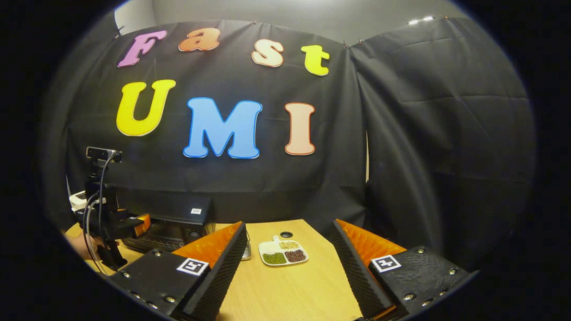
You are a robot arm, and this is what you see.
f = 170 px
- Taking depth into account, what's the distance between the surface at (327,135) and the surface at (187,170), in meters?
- 0.721 meters.
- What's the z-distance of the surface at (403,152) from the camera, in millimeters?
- 727 millimeters.
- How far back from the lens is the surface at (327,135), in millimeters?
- 871 millimeters.
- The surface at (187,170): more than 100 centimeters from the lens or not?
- No.
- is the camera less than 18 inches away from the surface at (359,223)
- No.
